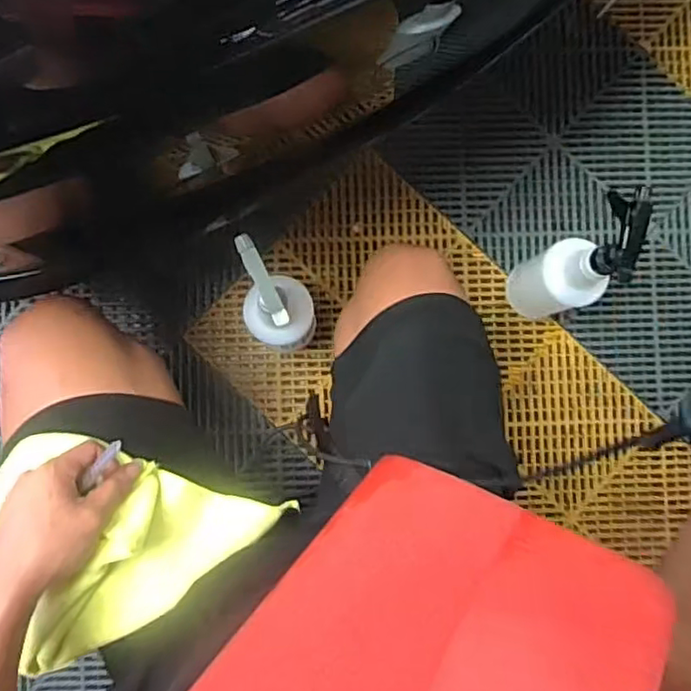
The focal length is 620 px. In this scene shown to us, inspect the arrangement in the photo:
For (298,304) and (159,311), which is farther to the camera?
(159,311)

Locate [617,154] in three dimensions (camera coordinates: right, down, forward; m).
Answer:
(0.410, -0.288, 0.934)

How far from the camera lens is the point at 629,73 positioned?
94.2cm

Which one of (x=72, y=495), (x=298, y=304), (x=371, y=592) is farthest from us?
(x=298, y=304)

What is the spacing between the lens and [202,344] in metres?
0.90

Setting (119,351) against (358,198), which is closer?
(119,351)

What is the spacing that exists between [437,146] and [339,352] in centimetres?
40.1

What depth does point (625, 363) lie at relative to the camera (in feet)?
3.01

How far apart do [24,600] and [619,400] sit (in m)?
0.79

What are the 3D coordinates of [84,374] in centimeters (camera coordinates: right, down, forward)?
(-24.9, 2.8, 59.3)

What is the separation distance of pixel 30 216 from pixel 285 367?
0.42 meters

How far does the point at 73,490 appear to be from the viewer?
19.46 inches

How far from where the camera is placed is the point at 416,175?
923 mm

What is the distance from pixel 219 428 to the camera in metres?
0.89

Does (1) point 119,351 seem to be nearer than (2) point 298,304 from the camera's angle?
Yes

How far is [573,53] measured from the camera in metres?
0.93

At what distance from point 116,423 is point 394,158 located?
0.55 m

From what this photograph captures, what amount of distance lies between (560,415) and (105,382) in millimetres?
639

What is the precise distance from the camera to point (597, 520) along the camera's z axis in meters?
0.90

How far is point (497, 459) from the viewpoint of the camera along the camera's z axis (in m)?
0.64

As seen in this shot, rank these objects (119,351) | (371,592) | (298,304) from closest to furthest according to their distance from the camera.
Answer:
(371,592) → (119,351) → (298,304)

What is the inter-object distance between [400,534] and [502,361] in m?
0.81

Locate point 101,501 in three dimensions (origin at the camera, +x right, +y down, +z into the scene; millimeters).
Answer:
(-196, 125, 497)
